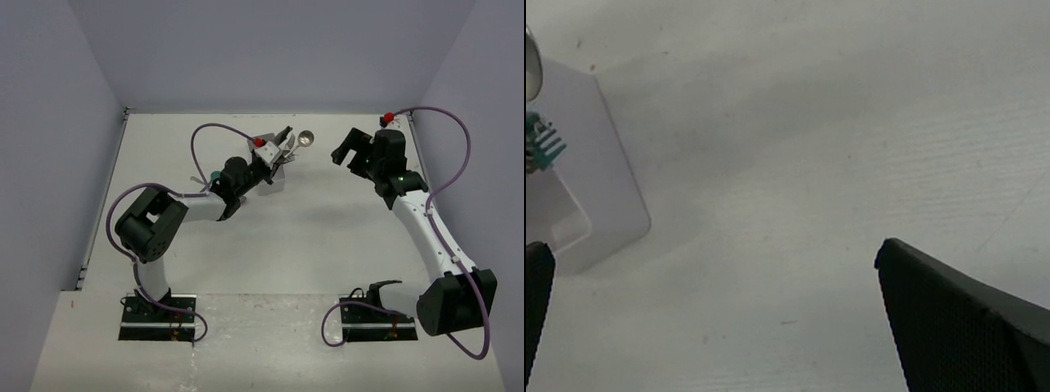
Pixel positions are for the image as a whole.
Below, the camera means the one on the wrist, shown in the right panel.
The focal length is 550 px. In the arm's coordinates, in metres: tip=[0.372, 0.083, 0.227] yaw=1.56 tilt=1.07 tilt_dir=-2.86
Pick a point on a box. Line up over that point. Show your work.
Box: pixel (591, 180)
Going straight down, the gripper lands at: (884, 238)
Error right in the image ≈ -0.183 m
Error up in the image ≈ 0.040 m
Image right, in the arm's axes = (cos(yaw), sin(yaw)) = (cos(1.56), sin(1.56)) = (0.011, 1.000)
Image up, in the arm's axes = (-sin(yaw), cos(yaw)) = (-1.000, 0.011)
Move = error right × image right + error up × image up = -0.183 × (0.011, 1.000) + 0.040 × (-1.000, 0.011) = (-0.042, -0.183) m
Goal = tip + move = (0.372, 0.083) + (-0.042, -0.183) = (0.330, -0.100) m
Distance to move = √((-0.042)² + (-0.183)²) = 0.188 m
Already lined up (within 0.02 m)? 0.188 ≥ 0.02, so no
